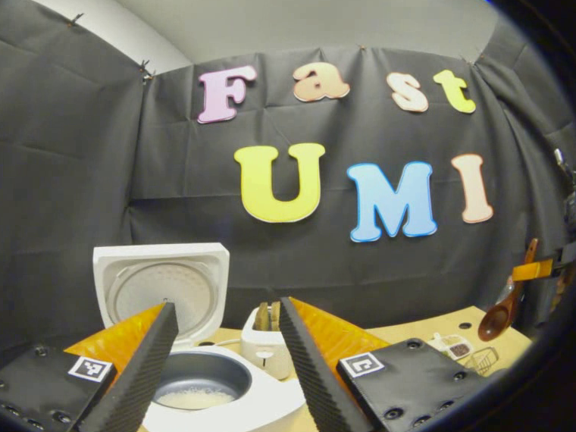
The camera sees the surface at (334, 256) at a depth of 84.8 cm.
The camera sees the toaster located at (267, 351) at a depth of 48.6 cm.
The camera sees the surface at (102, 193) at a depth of 77.9 cm.
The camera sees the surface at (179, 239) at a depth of 89.8 cm.
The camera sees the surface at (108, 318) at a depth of 30.7 cm.
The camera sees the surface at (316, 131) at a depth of 89.1 cm.
